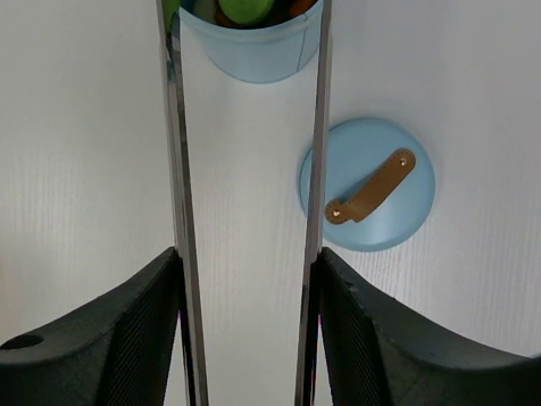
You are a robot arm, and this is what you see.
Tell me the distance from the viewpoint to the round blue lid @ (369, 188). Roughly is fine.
approximately 0.34 m

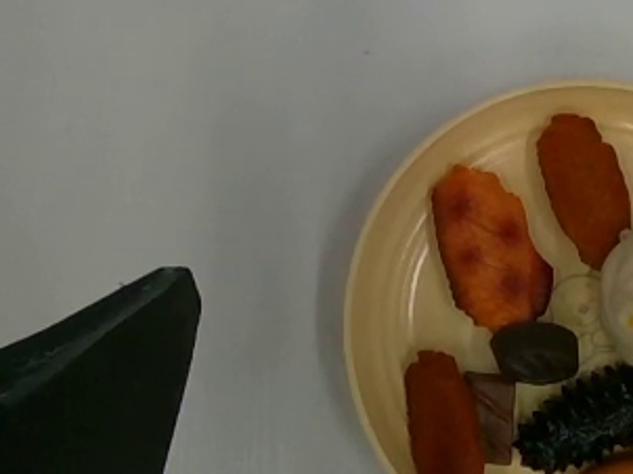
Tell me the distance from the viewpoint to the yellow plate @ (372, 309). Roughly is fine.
approximately 0.34 m

